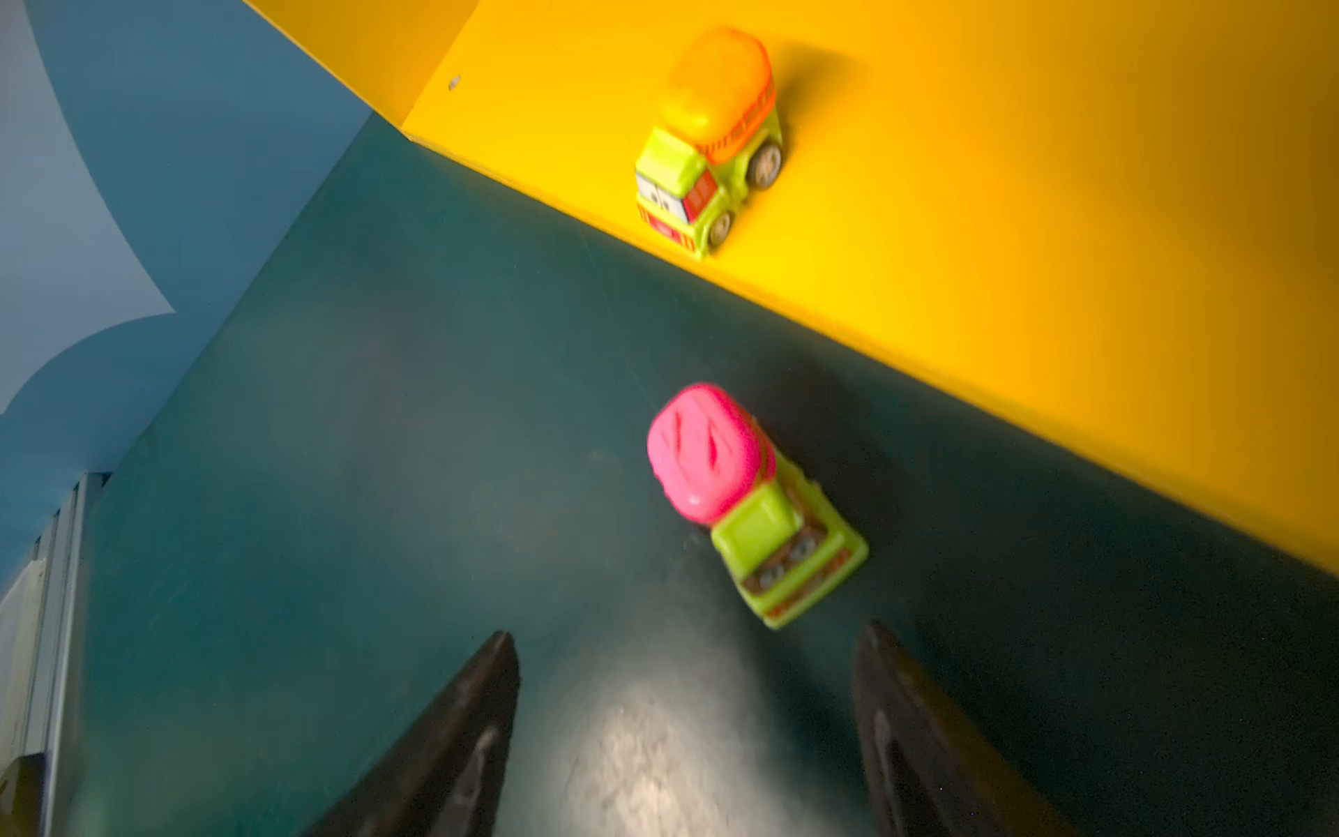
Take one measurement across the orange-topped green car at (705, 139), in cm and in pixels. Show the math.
Real size ≈ 3.9 cm
Opposite edges: (660, 122), (780, 168)
Size in pixels = √((780 - 660)² + (168 - 122)²) = 129 px
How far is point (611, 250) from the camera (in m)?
0.187
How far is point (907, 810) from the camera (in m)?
0.079
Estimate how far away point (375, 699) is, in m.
0.175
